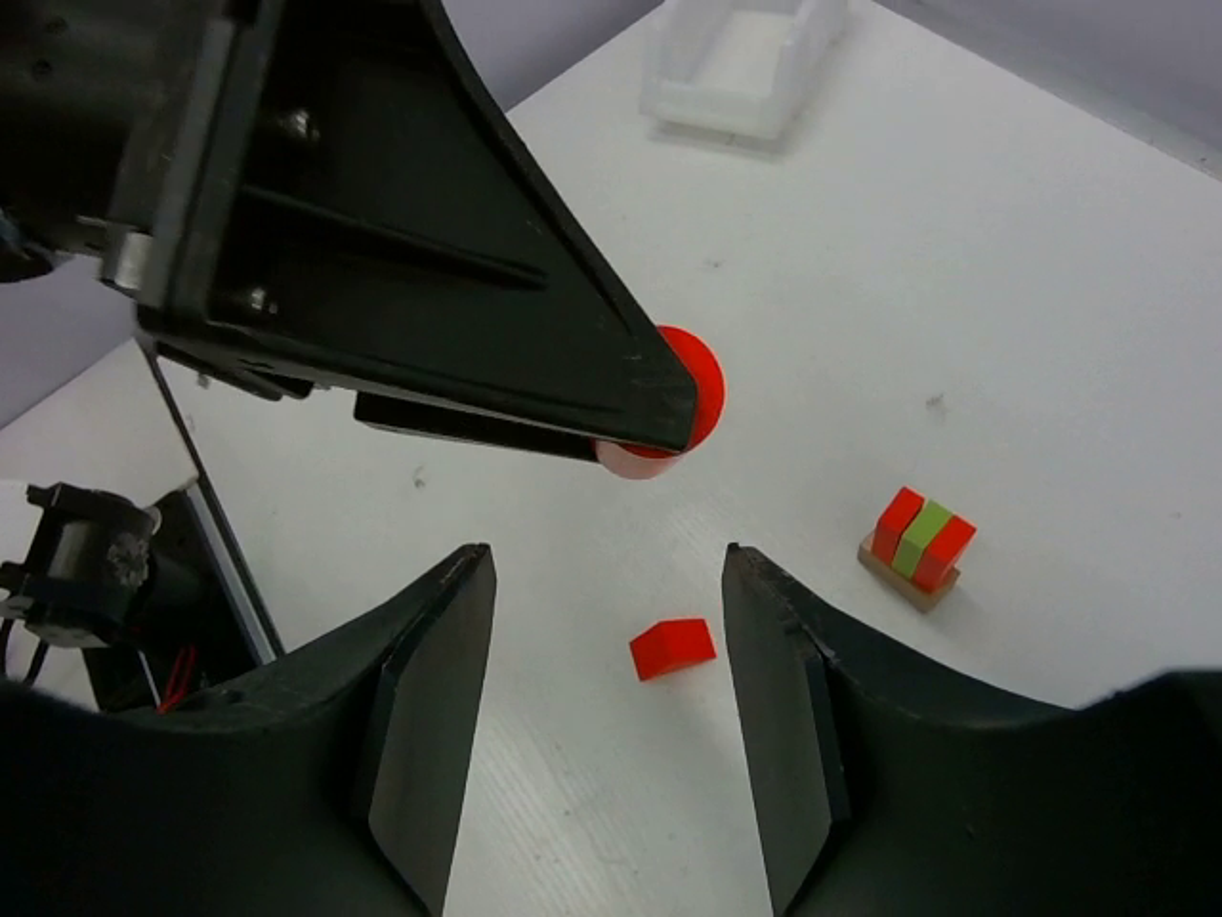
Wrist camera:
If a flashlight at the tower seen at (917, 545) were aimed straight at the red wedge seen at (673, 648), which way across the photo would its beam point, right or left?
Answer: Left
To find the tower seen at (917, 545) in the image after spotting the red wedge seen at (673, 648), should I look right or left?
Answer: Right
